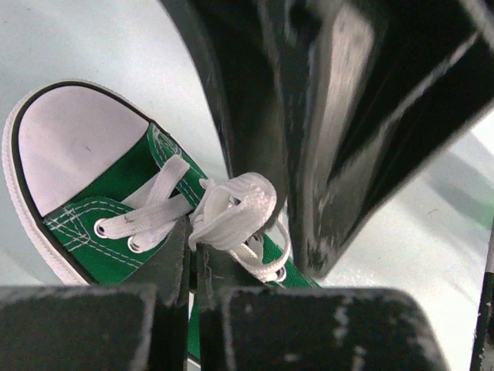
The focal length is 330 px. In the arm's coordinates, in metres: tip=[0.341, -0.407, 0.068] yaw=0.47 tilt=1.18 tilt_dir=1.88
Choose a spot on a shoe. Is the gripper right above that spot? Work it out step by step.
Shoe: pixel (106, 181)
Going straight down, the gripper lands at: (195, 225)
Error right in the picture: about -0.039 m
Error up in the picture: about 0.021 m
Picture right, in the arm's axes = (cos(yaw), sin(yaw)) = (cos(0.47), sin(0.47)) = (0.892, 0.453)
Picture up, in the arm's axes = (-sin(yaw), cos(yaw)) = (-0.453, 0.892)
Move = error right * picture right + error up * picture up = -0.039 * (0.892, 0.453) + 0.021 * (-0.453, 0.892) = (-0.044, 0.001) m
Goal = tip + move = (0.341, -0.407) + (-0.044, 0.001) = (0.297, -0.406) m
Distance to move = sqrt((-0.044)^2 + 0.001^2) = 0.044 m
Lined up (within 0.02 m)? 0.044 >= 0.02, so no
